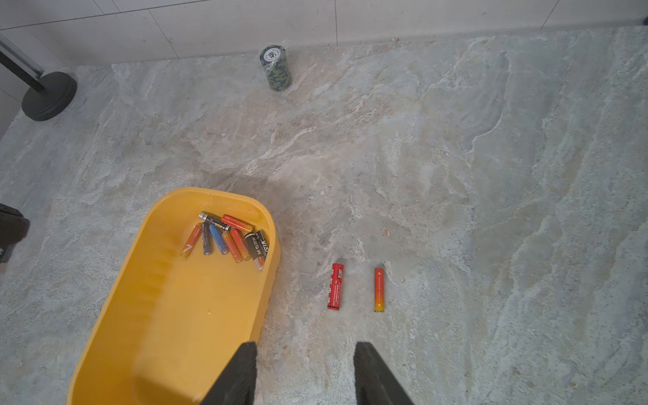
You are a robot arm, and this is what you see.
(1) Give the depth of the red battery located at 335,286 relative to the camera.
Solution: 27.2cm.
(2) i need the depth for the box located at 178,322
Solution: 28.6cm.
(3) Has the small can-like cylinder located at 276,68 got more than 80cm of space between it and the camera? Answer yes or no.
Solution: No.
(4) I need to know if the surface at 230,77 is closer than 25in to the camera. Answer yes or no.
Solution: Yes.
